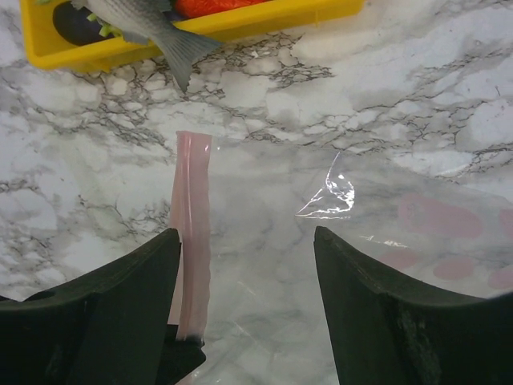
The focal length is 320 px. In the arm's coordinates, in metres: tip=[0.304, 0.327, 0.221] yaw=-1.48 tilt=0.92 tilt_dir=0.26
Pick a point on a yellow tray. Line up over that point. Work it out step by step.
Yellow tray: pixel (49, 52)
Where the gripper would land: (292, 217)
Error right in the picture ≈ -0.263 m
Error up in the picture ≈ 0.187 m
Picture right, in the arm's axes = (cos(yaw), sin(yaw)) = (cos(-1.48), sin(-1.48)) = (0.091, -0.996)
Picture up, in the arm's axes = (-sin(yaw), cos(yaw)) = (0.996, 0.091)
Move = error right * picture right + error up * picture up = -0.263 * (0.091, -0.996) + 0.187 * (0.996, 0.091) = (0.162, 0.279) m
New position = tip + move = (0.304, 0.327) + (0.162, 0.279) = (0.466, 0.606) m
Distance to move = sqrt(0.162^2 + 0.279^2) = 0.323 m
Lined up before moving (within 0.02 m)? 0.323 >= 0.02, so no
